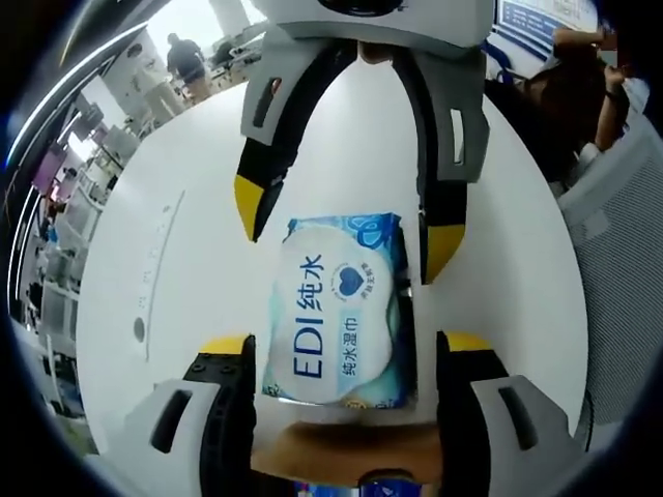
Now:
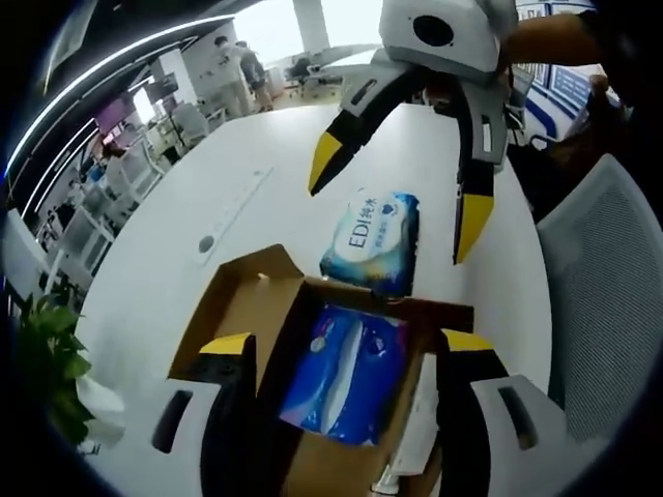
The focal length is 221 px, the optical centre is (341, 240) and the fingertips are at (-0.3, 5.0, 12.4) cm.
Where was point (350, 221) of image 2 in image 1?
[286, 320]
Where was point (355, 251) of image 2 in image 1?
[310, 385]
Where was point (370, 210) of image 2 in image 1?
[315, 290]
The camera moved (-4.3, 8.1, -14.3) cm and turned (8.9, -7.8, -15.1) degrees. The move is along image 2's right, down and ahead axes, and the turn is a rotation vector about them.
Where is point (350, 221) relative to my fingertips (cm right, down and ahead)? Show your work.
Same point in image 1: (286, 320)
Lens distortion: small
With the camera's turn undone = (286, 320) rotated by (-8.9, 7.8, 15.1) degrees = (290, 344)
Disparity in y = 344 - 221 = 123 px
Pixels from centre = 344 - 240 = 104 px
Depth = (focal length * move down - pixels from centre * move ahead) / disparity = (221 * 8.1 - 104 * (-14.3)) / 123 = (1790.1 - (-1487.2)) / 123 = 3277.3 / 123 = 26.6 cm
Right of the camera = (x - centre x) * depth / focal length = (350 - 341) * 26.6 / 221 = 1.1 cm
Down from the camera = (y - centre y) * depth / focal length = (221 - 240) * 26.6 / 221 = -2.3 cm
From the fingertips = (right, down, depth) - fingertips = (1.1, -2.3, 26.6) - (-0.3, 5.0, 12.4) = (1.4, -7.3, 14.2) cm
Between the fingers? no
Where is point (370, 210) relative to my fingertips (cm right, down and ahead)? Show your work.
Same point in image 1: (315, 290)
Lens distortion: small
With the camera's turn undone = (315, 290) rotated by (-8.9, 7.8, 15.1) degrees = (327, 322)
Disparity in y = 322 - 210 = 112 px
Pixels from centre = 322 - 240 = 82 px
Depth = (focal length * move down - pixels from centre * move ahead) / disparity = (221 * 8.1 - 82 * (-14.3)) / 112 = (1790.1 - (-1172.6)) / 112 = 2962.7 / 112 = 26.5 cm
Right of the camera = (x - centre x) * depth / focal length = (370 - 341) * 26.5 / 221 = 3.5 cm
Down from the camera = (y - centre y) * depth / focal length = (210 - 240) * 26.5 / 221 = -3.6 cm
From the fingertips = (right, down, depth) - fingertips = (3.5, -3.6, 26.5) - (-0.3, 5.0, 12.4) = (3.8, -8.6, 14.1) cm
Between the fingers? no
